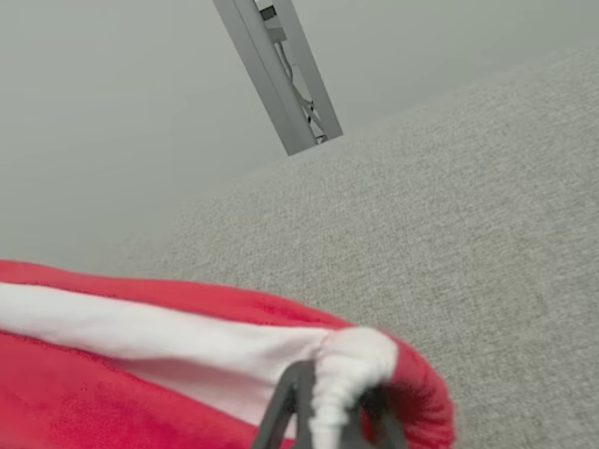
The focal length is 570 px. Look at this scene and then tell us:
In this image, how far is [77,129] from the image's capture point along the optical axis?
2.141 ft

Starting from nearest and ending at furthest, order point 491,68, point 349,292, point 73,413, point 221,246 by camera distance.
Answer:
point 73,413, point 349,292, point 221,246, point 491,68

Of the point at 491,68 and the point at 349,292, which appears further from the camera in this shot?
the point at 491,68

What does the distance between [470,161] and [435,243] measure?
61mm

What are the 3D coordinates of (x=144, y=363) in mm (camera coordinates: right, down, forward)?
(-40, 36, 146)

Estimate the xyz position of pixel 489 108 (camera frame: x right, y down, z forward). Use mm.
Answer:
(95, -57, 297)

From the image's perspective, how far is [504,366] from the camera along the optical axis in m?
0.146

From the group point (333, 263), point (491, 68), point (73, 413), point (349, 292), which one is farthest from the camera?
point (491, 68)

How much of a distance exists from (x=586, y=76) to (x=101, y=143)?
518 millimetres

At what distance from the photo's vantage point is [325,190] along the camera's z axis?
0.284 metres

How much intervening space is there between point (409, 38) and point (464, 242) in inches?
17.99

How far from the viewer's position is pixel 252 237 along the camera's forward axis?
10.65 inches

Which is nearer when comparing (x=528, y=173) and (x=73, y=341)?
(x=73, y=341)

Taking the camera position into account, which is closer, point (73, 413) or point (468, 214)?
point (73, 413)

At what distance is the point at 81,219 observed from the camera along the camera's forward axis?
704mm

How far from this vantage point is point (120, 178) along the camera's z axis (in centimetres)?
67.9

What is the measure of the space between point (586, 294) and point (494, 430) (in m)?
0.052

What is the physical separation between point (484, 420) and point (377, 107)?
542mm

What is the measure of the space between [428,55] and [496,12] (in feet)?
0.243

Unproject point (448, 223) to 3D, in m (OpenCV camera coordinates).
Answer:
(0.055, 0.000, 0.212)

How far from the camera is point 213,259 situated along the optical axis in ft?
0.874

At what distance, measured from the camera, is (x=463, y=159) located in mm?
254

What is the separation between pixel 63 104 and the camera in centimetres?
63.9
